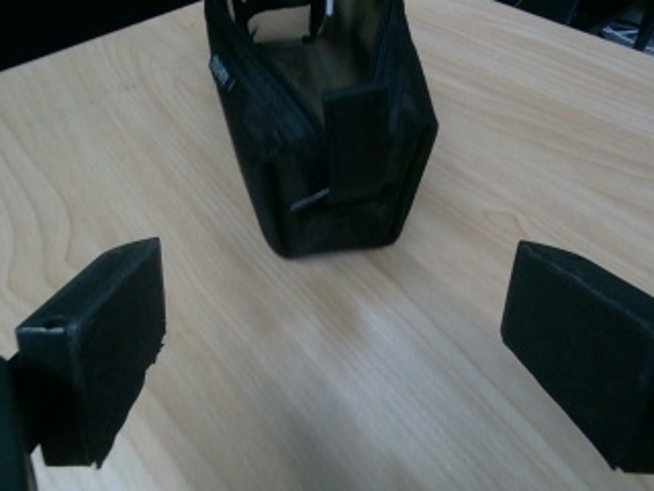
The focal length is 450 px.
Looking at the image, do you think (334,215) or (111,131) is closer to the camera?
(334,215)

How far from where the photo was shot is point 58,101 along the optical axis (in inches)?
10.57

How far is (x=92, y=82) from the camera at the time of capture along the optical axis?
0.282 meters

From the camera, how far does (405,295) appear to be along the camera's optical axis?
0.181m

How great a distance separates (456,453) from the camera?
14.3cm

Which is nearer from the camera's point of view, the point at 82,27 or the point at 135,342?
the point at 135,342

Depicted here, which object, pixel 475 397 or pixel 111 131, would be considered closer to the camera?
pixel 475 397

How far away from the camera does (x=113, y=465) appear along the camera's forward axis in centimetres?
13.6

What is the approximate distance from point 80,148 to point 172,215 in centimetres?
8.3

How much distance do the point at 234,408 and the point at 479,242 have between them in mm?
123

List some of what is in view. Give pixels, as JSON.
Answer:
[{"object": "case", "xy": [321, 113]}]

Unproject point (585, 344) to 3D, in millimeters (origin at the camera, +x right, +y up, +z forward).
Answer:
(44, -17, 79)

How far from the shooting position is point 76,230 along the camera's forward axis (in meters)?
0.200

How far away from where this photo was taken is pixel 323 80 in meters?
0.279

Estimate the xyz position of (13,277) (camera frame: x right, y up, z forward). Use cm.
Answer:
(-13.7, -1.4, 18.2)

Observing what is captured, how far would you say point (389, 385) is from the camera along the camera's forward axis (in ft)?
0.514

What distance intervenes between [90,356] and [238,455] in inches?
3.63

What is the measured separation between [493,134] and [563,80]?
3.00 inches
